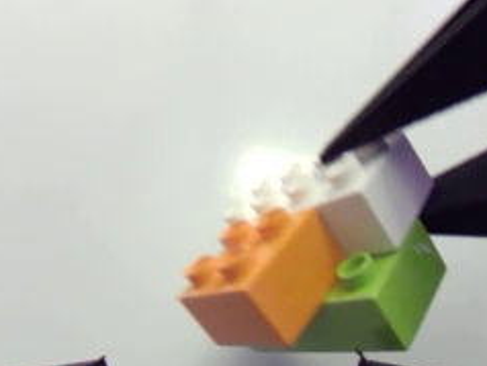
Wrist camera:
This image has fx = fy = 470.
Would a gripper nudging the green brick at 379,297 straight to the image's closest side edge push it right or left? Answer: Right
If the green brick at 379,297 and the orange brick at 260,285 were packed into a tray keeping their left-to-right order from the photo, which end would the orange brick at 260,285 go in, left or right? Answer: Left
